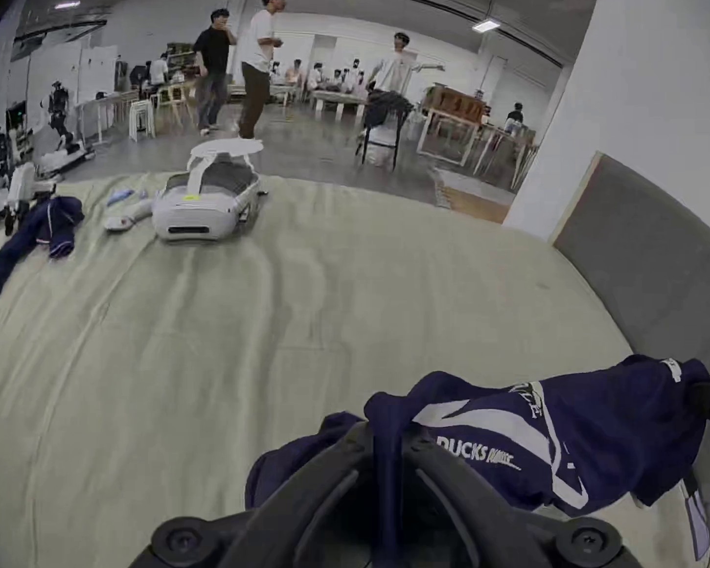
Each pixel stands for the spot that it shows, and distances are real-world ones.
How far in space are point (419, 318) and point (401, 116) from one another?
2.631 meters

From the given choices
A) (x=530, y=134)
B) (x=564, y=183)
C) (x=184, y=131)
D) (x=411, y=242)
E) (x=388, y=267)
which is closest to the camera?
(x=388, y=267)

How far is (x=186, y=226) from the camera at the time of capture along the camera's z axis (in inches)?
16.23

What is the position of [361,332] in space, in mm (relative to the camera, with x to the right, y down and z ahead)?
(8, 62, 352)

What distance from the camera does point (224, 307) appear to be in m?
0.341

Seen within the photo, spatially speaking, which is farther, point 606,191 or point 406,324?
point 606,191

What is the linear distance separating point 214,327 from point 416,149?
4261 millimetres

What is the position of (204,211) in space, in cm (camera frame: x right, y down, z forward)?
(-24.7, -12.2, 41.1)

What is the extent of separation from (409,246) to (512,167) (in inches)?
178.52

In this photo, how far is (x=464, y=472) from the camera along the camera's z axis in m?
0.067

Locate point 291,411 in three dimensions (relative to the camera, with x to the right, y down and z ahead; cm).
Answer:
(-6.6, 12.6, 25.6)

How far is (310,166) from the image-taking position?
239.6 cm

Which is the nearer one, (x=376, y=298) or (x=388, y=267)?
(x=376, y=298)

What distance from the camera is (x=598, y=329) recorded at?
46.9 cm

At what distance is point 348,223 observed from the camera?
1.861ft

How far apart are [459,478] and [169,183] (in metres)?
0.579

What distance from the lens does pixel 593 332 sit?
0.456 metres

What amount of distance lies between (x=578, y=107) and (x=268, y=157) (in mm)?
2444

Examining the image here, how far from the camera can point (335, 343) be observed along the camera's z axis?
332 mm

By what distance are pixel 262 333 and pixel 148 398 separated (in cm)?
15.6

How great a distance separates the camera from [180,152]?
92.53 inches

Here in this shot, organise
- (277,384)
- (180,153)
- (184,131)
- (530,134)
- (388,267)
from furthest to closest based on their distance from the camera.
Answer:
(530,134), (184,131), (180,153), (388,267), (277,384)

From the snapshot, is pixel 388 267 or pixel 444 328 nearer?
pixel 444 328
